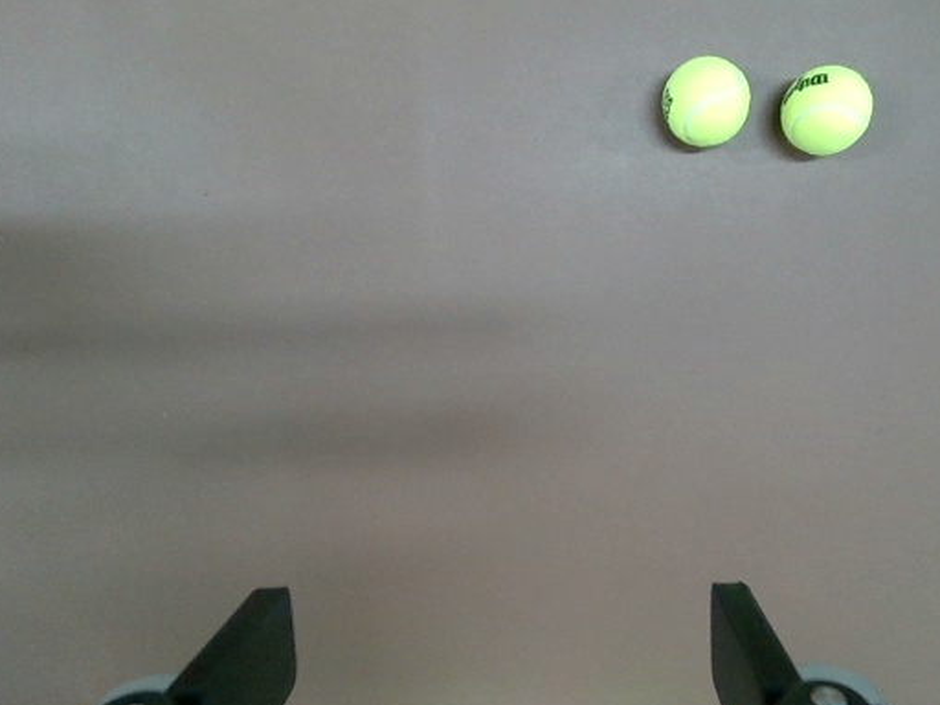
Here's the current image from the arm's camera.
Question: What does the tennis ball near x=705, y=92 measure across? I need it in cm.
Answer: 6.7

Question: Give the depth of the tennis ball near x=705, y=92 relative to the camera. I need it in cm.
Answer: 53.0

